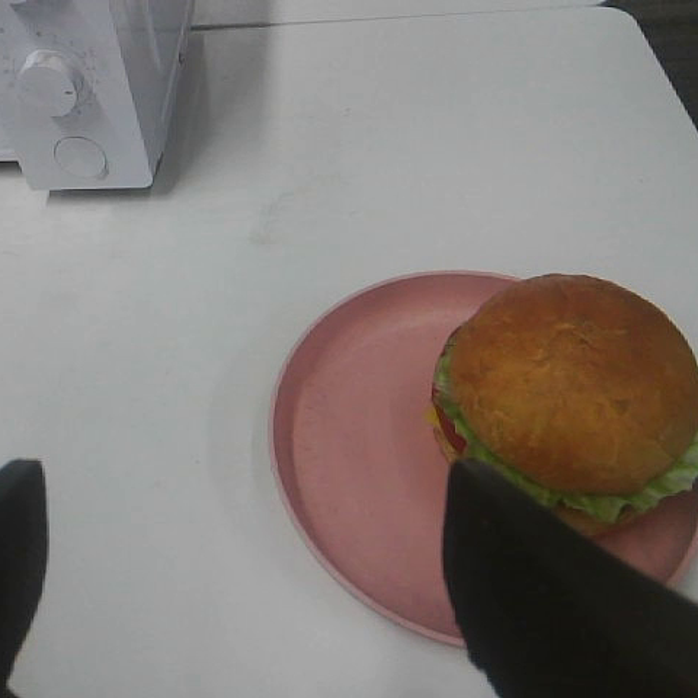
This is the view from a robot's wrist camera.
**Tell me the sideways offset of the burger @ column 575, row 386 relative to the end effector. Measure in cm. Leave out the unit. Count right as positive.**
13.5

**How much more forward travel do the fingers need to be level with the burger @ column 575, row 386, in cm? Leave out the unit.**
16.0

